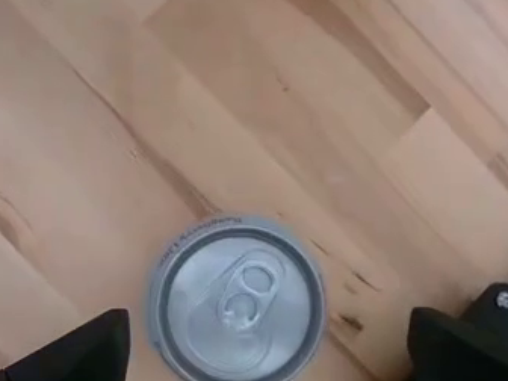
How far away is the can located at column 238, row 301 from the hand's fingertips, in centimeters?
About 3.6 cm from the can located at column 238, row 301.
